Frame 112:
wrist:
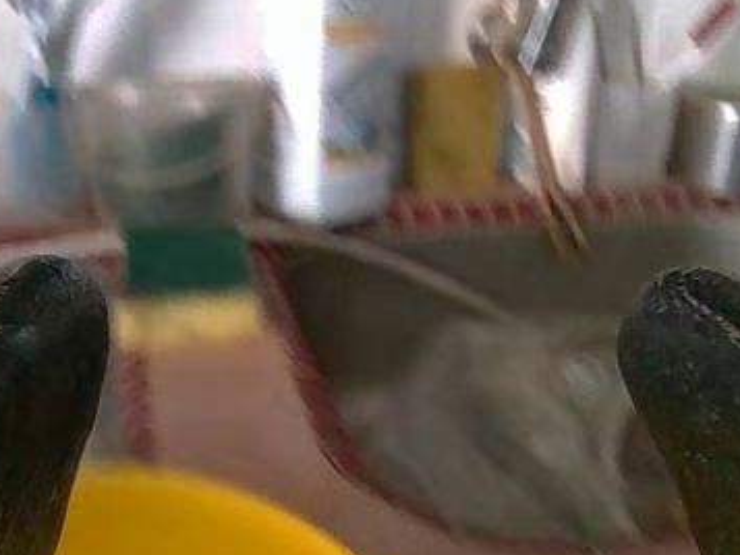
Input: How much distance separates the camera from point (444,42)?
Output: 610mm
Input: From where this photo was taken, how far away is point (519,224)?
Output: 589mm
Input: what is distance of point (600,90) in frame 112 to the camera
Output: 595mm
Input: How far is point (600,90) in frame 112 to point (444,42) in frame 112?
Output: 115mm
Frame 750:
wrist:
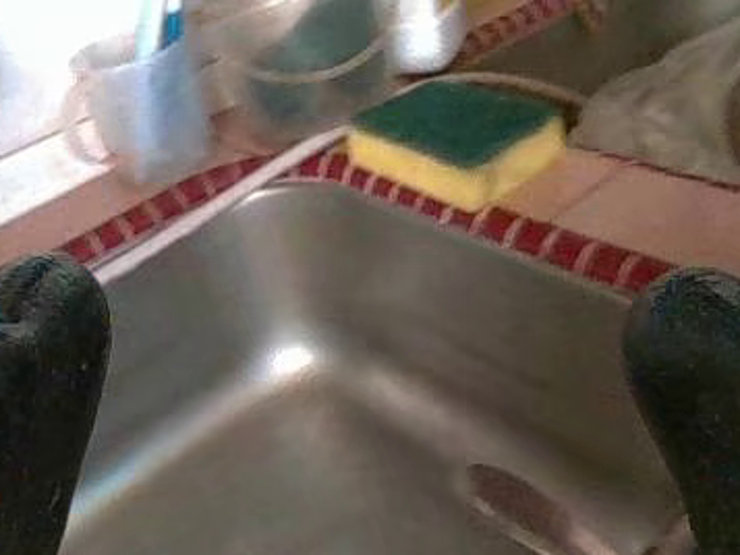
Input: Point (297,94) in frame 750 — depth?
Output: 466mm
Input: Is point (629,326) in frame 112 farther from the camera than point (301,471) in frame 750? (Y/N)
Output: N
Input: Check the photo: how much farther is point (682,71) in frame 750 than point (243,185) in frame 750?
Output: 195mm
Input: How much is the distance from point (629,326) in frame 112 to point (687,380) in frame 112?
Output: 15mm
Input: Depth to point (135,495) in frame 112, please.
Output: 178mm
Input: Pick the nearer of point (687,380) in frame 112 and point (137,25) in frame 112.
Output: Point (687,380) in frame 112
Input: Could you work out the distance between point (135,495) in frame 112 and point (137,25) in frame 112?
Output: 443mm
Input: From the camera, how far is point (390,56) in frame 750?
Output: 504mm
